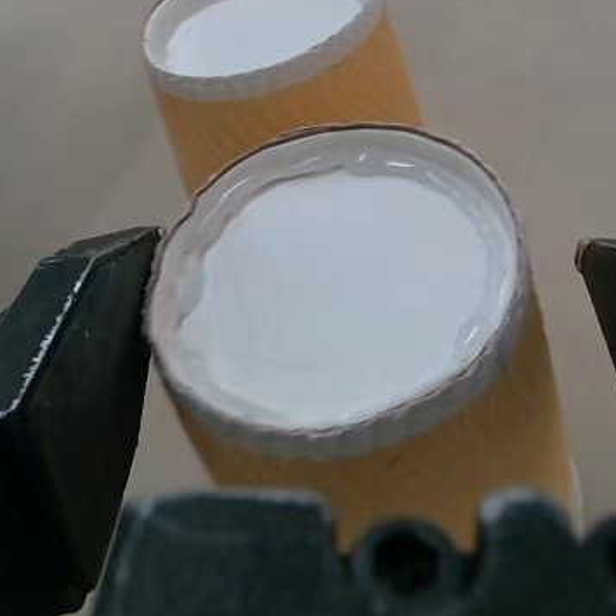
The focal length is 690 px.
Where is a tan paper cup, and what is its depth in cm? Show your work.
Location: (344, 323)
Edges: (166, 384), (536, 305)
Size in the image = sqrt((536 - 166)^2 + (384 - 305)^2) = 378 px
Physical size: about 4.3 cm
Depth = focal length * physical size / size in the image = 690 * 4.3 / 378 = 7.8 cm
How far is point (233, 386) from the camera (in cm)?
7.3
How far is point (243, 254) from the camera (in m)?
0.088
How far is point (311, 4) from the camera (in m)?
0.143
